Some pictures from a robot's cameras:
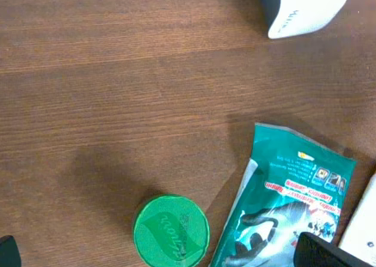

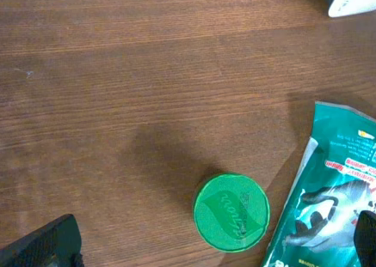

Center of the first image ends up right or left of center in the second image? right
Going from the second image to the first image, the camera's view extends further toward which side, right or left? right
